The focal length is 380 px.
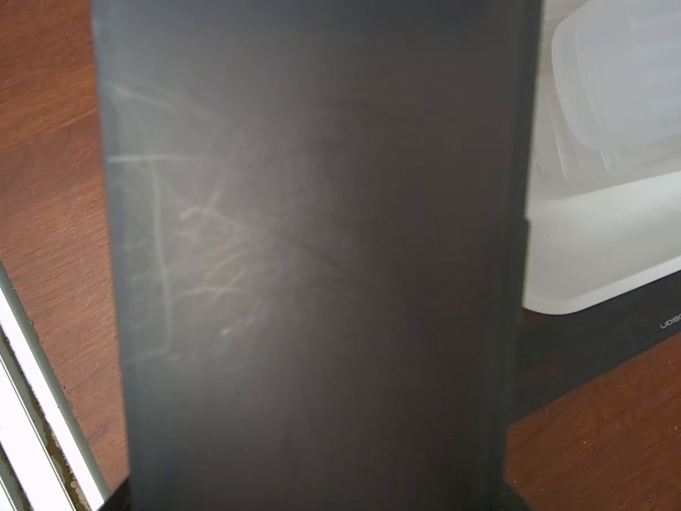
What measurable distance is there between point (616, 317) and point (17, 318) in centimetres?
41.2

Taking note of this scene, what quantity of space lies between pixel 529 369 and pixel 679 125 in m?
0.16

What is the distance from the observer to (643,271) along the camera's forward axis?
0.24 meters

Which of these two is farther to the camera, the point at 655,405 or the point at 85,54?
the point at 655,405

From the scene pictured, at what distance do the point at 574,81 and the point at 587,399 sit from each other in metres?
0.23

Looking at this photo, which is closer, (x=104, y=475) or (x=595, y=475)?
(x=104, y=475)

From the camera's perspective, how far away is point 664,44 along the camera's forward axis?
0.22m

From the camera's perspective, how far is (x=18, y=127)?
236 mm

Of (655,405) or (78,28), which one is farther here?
(655,405)

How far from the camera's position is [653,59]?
22.3cm

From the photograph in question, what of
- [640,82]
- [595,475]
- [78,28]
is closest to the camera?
[640,82]

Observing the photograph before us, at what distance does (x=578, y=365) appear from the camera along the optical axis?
11.24 inches

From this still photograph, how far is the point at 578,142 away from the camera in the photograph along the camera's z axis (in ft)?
0.77

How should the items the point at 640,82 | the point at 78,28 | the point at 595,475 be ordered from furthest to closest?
the point at 595,475 > the point at 78,28 > the point at 640,82

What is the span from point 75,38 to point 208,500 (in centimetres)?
30.0

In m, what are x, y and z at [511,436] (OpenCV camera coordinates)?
(0.127, 0.127, 0.298)

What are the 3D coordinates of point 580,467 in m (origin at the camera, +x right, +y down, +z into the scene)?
(0.184, 0.152, 0.309)

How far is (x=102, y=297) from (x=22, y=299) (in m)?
0.05

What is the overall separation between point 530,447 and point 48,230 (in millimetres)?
373

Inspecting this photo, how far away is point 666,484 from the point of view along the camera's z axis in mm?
324

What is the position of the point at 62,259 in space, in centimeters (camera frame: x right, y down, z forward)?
(-18.4, 0.3, 23.9)

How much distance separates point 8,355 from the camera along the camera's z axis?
0.23 meters

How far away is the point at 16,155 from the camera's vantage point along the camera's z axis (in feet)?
0.77
